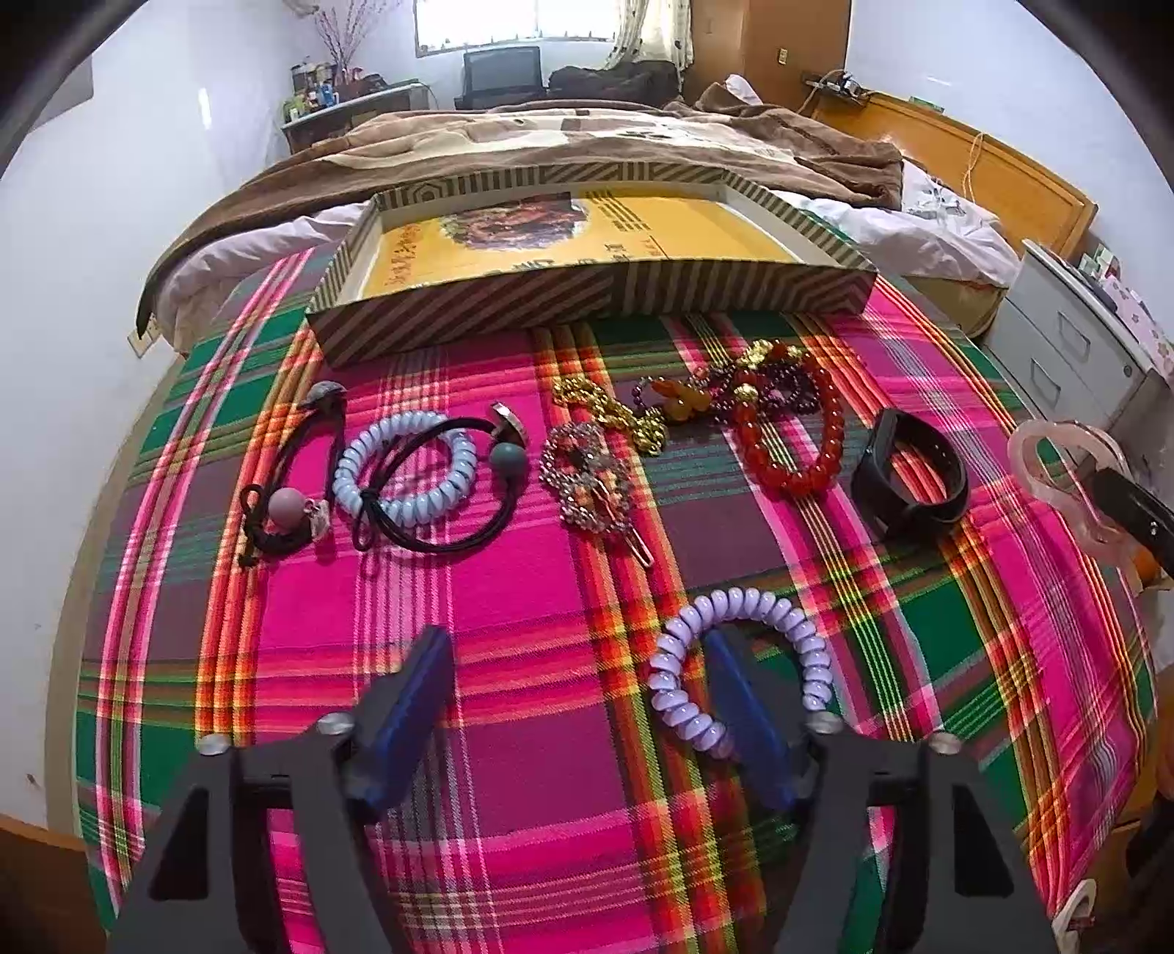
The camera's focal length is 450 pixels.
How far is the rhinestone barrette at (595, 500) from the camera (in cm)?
14.4
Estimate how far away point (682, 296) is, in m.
0.208
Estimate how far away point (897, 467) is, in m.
0.162
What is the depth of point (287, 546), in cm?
13.8
